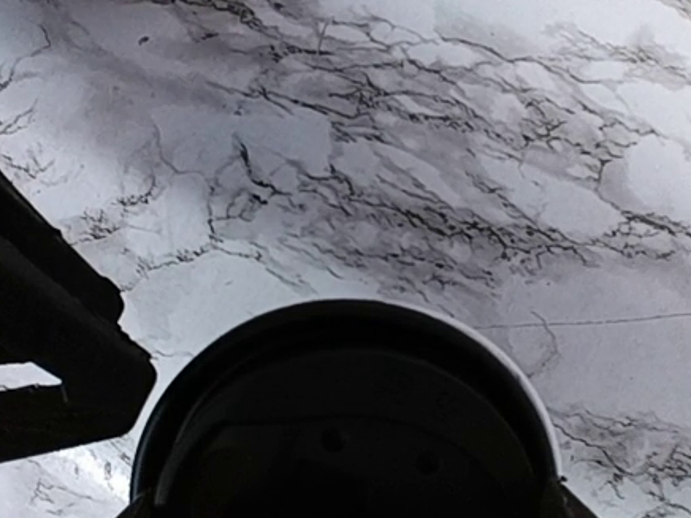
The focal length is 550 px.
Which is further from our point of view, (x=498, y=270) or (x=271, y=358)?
(x=498, y=270)

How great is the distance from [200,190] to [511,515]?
0.180m

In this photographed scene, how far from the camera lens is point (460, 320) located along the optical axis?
0.225m

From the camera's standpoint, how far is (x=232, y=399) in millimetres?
98

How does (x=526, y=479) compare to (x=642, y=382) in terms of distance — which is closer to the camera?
(x=526, y=479)

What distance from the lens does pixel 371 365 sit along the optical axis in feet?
0.327

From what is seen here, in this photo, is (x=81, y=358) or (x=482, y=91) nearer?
(x=81, y=358)

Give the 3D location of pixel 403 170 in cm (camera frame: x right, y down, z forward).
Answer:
(2.5, -3.8, 23.4)

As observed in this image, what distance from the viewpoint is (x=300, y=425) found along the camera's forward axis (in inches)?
3.80

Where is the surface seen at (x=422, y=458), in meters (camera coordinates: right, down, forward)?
(0.014, 0.036, 0.095)

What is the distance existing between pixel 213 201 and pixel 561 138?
0.163m

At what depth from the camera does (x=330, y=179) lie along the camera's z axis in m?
0.230

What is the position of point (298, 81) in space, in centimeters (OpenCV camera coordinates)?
(-2.1, -8.0, 23.7)

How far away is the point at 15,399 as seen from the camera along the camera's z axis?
0.071 m

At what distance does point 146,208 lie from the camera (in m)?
0.222

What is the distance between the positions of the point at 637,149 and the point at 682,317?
87mm

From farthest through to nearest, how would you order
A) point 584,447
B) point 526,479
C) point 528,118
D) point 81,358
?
point 528,118
point 584,447
point 526,479
point 81,358

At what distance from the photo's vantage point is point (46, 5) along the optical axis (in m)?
0.234

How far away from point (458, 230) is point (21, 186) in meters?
0.198

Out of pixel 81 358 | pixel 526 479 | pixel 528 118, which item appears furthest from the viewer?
pixel 528 118

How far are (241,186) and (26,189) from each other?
0.102 metres

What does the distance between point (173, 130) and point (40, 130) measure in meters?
0.067

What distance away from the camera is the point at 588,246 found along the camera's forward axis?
23.5cm
